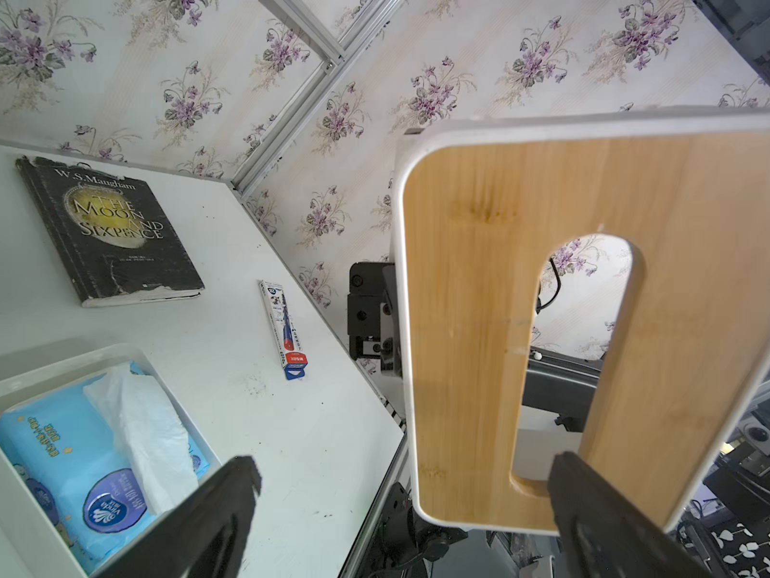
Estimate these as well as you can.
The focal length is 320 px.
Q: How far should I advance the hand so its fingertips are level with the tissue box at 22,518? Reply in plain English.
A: The forward distance from the fingertips along the tool axis to the tissue box at 22,518 is 82 mm.
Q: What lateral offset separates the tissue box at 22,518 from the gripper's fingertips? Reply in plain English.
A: The arm's lateral step to align the jaws with the tissue box at 22,518 is 293 mm left.
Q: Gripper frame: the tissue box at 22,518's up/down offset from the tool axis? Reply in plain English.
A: In the wrist view, the vertical jog that puts the tool tip in line with the tissue box at 22,518 is 172 mm down.
